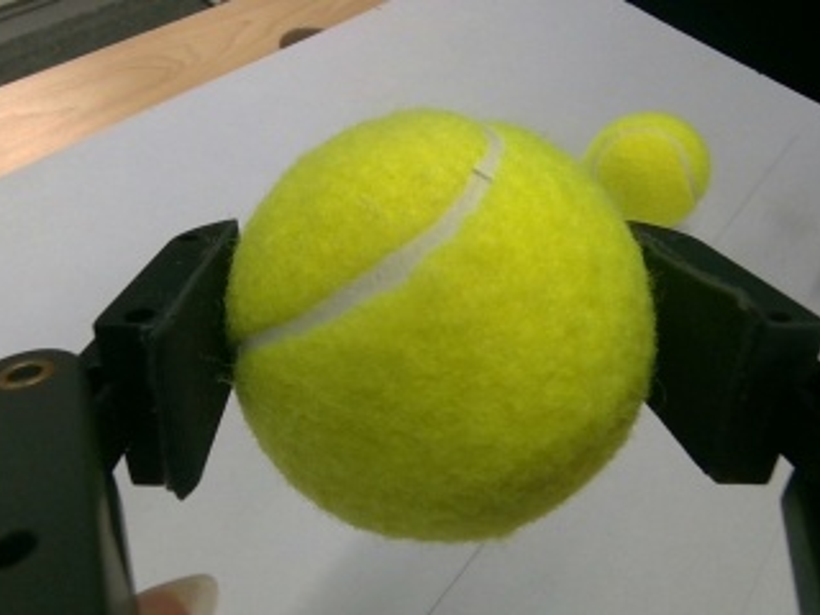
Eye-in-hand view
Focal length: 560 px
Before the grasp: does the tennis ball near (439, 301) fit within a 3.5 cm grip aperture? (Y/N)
N
